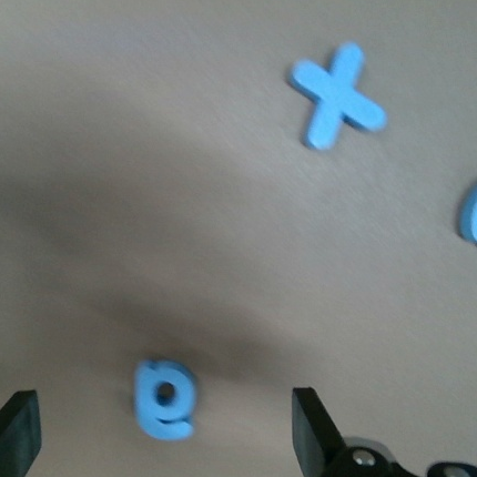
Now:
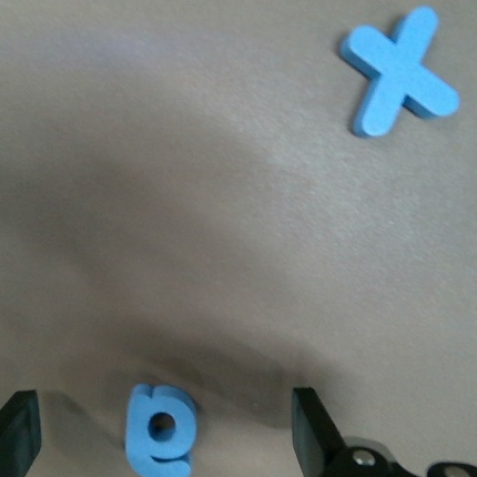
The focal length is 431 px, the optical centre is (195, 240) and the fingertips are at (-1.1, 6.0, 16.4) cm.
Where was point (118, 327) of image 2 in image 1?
[124, 312]
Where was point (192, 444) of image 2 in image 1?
[192, 408]
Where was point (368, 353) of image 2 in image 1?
[333, 326]
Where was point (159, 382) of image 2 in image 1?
[161, 357]
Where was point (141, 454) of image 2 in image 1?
[148, 416]
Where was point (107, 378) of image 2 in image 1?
[116, 351]
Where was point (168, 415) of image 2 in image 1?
[171, 384]
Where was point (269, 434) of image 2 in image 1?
[257, 399]
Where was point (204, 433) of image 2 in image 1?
[202, 398]
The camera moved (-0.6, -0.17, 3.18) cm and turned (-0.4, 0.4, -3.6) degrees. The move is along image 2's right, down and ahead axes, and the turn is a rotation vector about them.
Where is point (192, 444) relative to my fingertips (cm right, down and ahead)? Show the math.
Match in image 1: (192, 408)
Lens distortion: small
With the camera's turn undone = (192, 408) rotated by (0.4, -0.4, 3.6) degrees = (179, 404)
Parallax in y = 404 − 444 = -40 px
Pixels from centre = 404 − 240 = 164 px
Depth = (focal length × move down − pixels from centre × move ahead) / parallax = (431 × (-0.17) − 164 × 3.18) / (-40) = (-73.27 − 521.52) / (-40) = -594.79 / (-40) = 14.9 cm
Right of the camera = (x − centre x) × depth / focal length = (192 − 195) × 14.9 / 431 = -0.1 cm
Down from the camera = (y − centre y) × depth / focal length = (444 − 240) × 14.9 / 431 = 7.1 cm
From the fingertips = (right, down, depth) − fingertips = (-0.1, 7.1, 14.9) − (-1.1, 6.0, 16.4) = (1.0, 1.1, -1.5) cm
If I closed now, would that point be between the fingertips? yes
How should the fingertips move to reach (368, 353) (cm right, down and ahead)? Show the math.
Match in image 1: (333, 326)
Lens distortion: small
With the camera's turn undone = (333, 326) rotated by (0.4, -0.4, 3.6) degrees = (324, 331)
Parallax in x = 324 − 368 = -44 px
Pixels from centre = 324 − 195 = 129 px
Depth = (focal length × move right − pixels from centre × move ahead) / parallax = (431 × (-0.6) − 129 × 3.18) / (-44) = (-258.6 − 410.22) / (-44) = -668.82 / (-44) = 15.2 cm
Right of the camera = (x − centre x) × depth / focal length = (368 − 195) × 15.2 / 431 = 6.1 cm
Down from the camera = (y − centre y) × depth / focal length = (353 − 240) × 15.2 / 431 = 4.0 cm
From the fingertips = (right, down, depth) − fingertips = (6.1, 4.0, 15.2) − (-1.1, 6.0, 16.4) = (7.2, -2.0, -1.2) cm
If I closed now, would that point be between the fingertips? no
